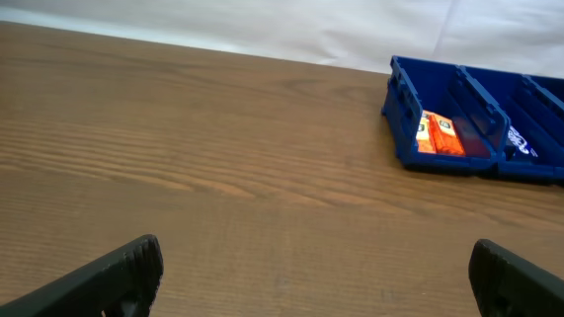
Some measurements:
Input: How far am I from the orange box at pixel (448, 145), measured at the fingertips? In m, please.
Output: 0.338 m
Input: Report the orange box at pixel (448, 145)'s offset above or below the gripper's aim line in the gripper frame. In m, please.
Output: 0.105 m down
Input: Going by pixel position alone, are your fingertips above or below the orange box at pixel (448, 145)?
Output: below
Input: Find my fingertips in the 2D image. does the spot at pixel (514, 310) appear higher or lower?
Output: lower
